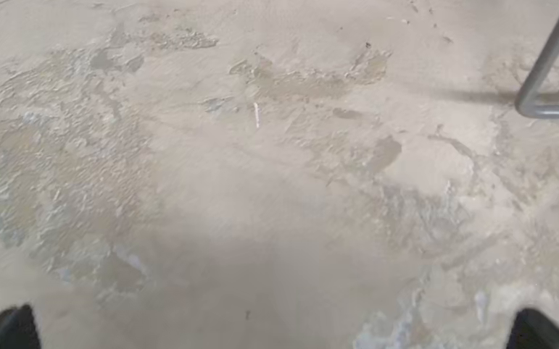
I want to know how far the point at column 176, row 131 is from the camera. Answer in inches.
Looks like 8.2 inches.

Identify the one closer to the camera: the point at column 204, row 55 or the point at column 85, row 312.
It looks like the point at column 85, row 312 is nearer.

i need the depth for the point at column 267, row 187
Answer in inches.
I'd estimate 7.7 inches.

distance camera the point at column 205, row 153
Answer in inches.
Depth: 8.0 inches.

Estimate depth: the point at column 48, row 4. Answer in inches.
It's about 9.6 inches away.

